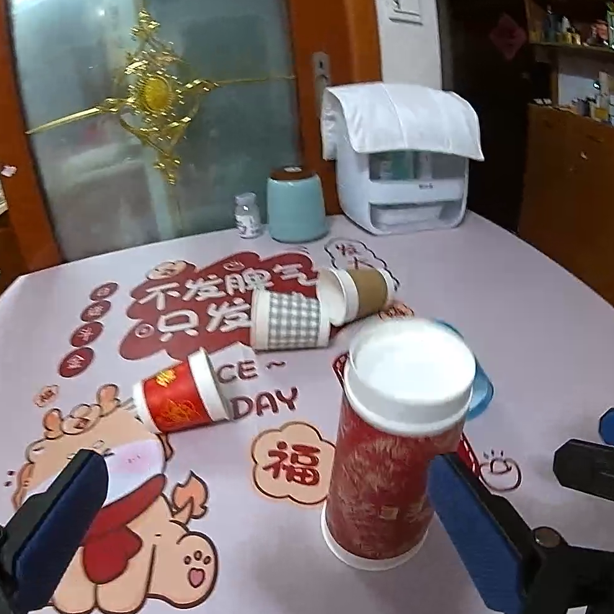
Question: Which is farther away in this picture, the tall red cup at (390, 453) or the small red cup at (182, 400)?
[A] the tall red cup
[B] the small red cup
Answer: B

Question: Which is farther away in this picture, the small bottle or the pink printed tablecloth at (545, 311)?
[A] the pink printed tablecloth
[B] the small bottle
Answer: B

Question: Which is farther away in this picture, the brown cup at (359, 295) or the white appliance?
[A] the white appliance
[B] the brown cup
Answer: A

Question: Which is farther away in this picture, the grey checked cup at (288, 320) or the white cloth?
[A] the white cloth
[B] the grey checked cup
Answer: A

